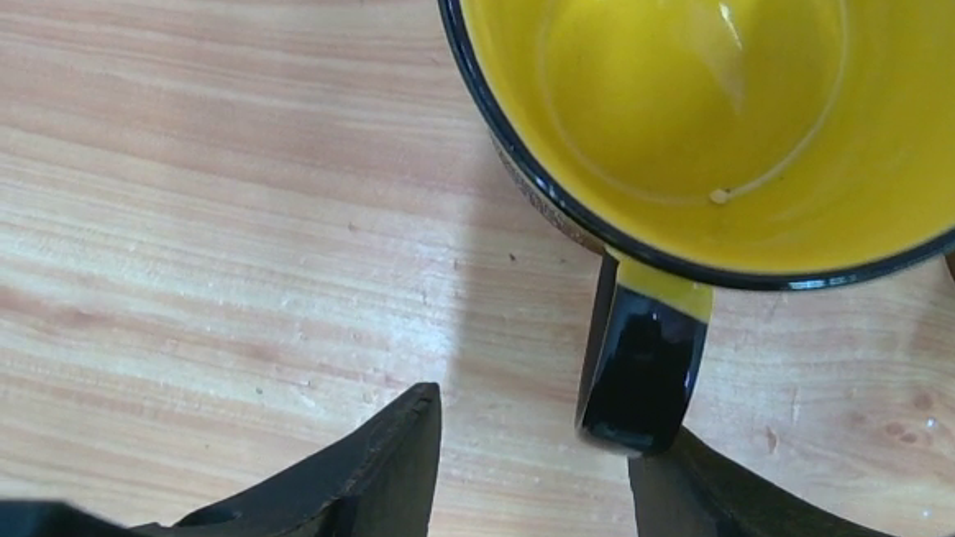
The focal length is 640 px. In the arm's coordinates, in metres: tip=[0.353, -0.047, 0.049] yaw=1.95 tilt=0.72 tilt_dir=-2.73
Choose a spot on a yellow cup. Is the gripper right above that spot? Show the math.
Yellow cup: at (739, 107)
Spot straight below the gripper: (538, 373)
Offset right in the image ≈ 0.051 m
Offset up in the image ≈ 0.072 m
Image right, in the arm's axes = (cos(yaw), sin(yaw)) = (cos(1.95), sin(1.95)) = (-0.370, 0.929)
Image up, in the arm's axes = (-sin(yaw), cos(yaw)) = (-0.929, -0.370)
Move = offset right × image right + offset up × image up = 0.051 × (-0.370, 0.929) + 0.072 × (-0.929, -0.370) = (-0.086, 0.021) m
Goal = tip + move = (0.353, -0.047) + (-0.086, 0.021) = (0.267, -0.026) m
Length of the move = √((-0.086)² + 0.021²) = 0.089 m
Lined up (within 0.02 m)? 0.089 ≥ 0.02, so no
